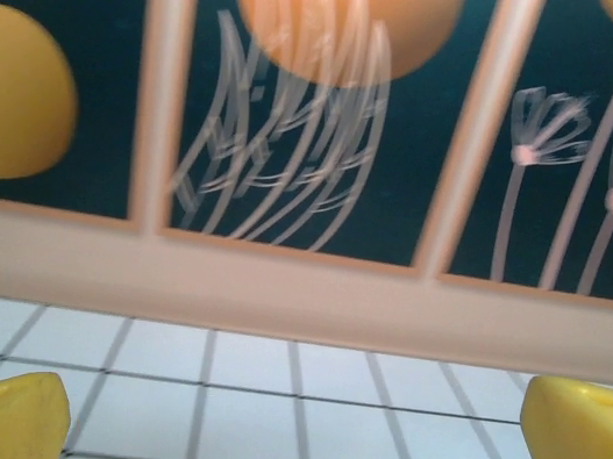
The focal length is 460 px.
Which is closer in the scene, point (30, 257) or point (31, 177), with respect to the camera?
point (31, 177)

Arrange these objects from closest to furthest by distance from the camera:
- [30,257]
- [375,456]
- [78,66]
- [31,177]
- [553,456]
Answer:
[553,456], [375,456], [78,66], [31,177], [30,257]

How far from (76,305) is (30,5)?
331mm

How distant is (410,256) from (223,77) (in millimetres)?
307

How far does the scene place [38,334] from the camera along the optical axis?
0.481 meters

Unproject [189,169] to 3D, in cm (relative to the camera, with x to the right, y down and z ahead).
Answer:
(-13.2, -6.8, 51.3)

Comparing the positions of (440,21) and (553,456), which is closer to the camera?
(553,456)

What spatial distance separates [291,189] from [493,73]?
256mm

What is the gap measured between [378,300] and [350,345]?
70mm

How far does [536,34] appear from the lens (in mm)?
497

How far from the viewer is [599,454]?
75 mm

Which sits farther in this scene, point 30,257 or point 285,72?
point 30,257

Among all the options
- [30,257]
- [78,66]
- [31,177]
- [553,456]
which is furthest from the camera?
[30,257]

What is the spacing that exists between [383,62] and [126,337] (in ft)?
1.360

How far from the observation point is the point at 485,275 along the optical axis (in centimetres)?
60.1

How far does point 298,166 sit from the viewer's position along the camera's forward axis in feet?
1.721

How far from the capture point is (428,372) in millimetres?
581

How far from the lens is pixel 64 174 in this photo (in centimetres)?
50.2

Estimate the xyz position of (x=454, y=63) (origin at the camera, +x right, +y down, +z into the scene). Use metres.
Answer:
(0.159, -0.179, 0.500)

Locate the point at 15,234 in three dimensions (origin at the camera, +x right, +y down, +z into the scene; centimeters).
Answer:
(-33.9, 0.5, 52.0)

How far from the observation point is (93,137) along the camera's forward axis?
1.609 ft

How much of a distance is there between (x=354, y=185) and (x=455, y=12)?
20.9 cm

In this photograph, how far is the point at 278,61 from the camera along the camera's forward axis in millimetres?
481
